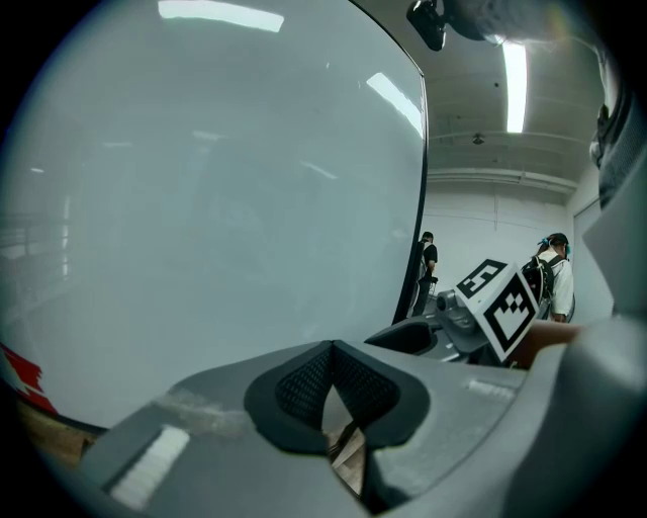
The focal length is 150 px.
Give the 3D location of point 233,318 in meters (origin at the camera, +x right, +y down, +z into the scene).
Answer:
(-0.089, 0.057, 0.131)

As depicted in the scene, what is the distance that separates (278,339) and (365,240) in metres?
0.175

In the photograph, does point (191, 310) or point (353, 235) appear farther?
point (353, 235)

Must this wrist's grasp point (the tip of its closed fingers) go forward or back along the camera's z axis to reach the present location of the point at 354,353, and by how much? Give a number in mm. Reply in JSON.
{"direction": "back", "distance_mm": 29}

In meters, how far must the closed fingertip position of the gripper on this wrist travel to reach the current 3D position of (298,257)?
0.084

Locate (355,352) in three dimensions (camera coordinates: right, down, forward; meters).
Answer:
(0.018, 0.055, 0.082)

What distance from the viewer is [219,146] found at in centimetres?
9.4

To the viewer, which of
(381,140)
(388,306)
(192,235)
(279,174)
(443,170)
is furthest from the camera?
(443,170)

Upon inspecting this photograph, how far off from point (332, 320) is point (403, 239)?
20.4 cm

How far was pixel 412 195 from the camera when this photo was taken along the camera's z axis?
27.0cm

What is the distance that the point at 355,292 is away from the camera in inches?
8.97

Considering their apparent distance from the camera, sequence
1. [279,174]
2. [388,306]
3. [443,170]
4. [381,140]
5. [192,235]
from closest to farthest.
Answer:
[192,235], [279,174], [381,140], [388,306], [443,170]

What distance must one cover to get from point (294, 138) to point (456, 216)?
349.3 centimetres

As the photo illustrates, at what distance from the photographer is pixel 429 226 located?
2.745 metres

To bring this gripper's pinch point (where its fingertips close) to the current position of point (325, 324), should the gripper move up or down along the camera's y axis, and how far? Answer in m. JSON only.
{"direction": "down", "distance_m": 0.037}

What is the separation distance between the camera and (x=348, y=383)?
0.077 m

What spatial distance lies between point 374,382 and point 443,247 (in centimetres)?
339.8

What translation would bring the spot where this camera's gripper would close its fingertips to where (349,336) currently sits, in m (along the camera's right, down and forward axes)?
(0.035, 0.078, 0.133)

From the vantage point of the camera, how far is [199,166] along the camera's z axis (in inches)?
3.55

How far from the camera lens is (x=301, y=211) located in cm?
15.2

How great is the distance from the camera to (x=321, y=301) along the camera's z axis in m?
0.193

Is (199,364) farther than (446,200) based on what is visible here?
No

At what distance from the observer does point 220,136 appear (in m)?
0.092

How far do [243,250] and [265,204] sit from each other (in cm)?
4.6

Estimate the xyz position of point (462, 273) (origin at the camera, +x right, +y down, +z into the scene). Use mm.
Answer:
(2579, 259, 2269)

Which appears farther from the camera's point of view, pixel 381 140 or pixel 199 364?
pixel 381 140
